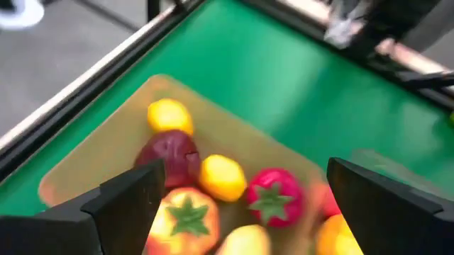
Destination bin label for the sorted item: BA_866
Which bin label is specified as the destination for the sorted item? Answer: BA_866
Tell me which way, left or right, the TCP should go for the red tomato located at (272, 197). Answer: Right
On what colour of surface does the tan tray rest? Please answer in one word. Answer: Green
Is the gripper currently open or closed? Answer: The gripper is open.
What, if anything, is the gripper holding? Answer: Nothing
